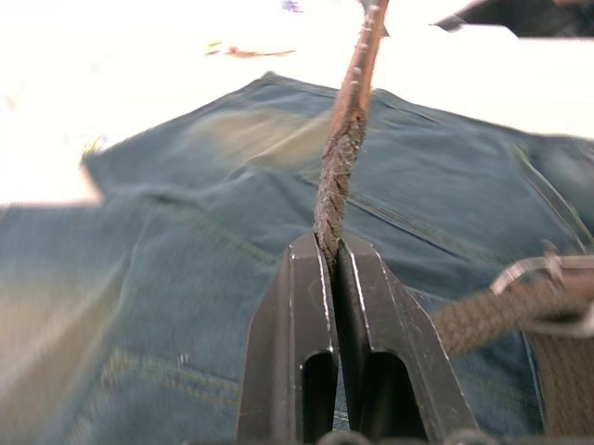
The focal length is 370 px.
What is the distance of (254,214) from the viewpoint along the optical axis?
10.36 inches

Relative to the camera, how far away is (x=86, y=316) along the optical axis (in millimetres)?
220

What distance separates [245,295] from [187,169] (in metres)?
0.164

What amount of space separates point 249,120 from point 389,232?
22.2 centimetres

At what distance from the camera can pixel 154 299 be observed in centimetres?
21.8

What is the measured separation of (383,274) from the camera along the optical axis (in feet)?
0.243

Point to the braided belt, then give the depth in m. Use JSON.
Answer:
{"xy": [345, 149], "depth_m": 0.089}

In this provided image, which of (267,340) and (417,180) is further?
(417,180)

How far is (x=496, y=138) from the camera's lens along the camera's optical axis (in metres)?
0.314

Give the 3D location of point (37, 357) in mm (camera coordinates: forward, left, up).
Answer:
(204, 147, -78)

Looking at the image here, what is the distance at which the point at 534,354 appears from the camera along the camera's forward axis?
0.531ft

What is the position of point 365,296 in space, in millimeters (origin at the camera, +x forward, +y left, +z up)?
(68, -13, -14)

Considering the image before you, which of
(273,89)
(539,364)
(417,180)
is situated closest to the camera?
(539,364)

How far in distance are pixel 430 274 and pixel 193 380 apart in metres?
0.140

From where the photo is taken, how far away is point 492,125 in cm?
33.0

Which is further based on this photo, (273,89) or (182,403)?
(273,89)

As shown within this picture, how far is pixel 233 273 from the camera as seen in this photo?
0.748ft

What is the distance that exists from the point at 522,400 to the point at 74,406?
0.686ft
